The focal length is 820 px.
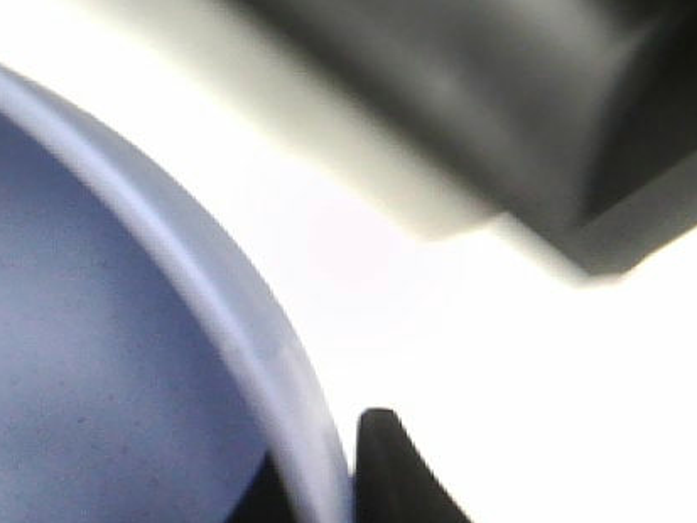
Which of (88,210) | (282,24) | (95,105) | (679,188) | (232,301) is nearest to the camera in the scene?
(232,301)

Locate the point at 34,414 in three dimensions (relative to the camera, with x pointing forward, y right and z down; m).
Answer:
(0.150, -0.057, 0.028)

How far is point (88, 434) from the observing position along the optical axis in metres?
0.15

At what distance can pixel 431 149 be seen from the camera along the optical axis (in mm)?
320

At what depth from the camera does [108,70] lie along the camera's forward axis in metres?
0.36

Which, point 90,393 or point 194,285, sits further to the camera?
point 90,393

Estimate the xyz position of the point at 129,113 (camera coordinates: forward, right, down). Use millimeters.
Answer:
(370, -99, -66)

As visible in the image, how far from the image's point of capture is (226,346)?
109 millimetres

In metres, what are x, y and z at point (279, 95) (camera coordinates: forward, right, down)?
(0.371, -0.031, -0.075)

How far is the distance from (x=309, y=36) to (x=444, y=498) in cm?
22.6

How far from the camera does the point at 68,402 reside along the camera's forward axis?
0.486ft

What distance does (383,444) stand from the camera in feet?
0.33

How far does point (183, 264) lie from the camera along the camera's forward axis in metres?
0.11

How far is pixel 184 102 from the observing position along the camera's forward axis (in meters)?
0.37

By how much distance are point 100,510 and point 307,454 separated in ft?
0.22

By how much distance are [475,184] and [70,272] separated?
0.22 m

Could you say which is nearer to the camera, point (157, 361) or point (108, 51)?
point (157, 361)

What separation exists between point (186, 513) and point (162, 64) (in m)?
0.25

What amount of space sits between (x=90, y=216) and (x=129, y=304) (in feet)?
0.05

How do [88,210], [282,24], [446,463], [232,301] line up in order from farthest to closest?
[446,463] → [282,24] → [88,210] → [232,301]

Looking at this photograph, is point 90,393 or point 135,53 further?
point 135,53

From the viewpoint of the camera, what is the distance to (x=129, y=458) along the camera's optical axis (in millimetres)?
147
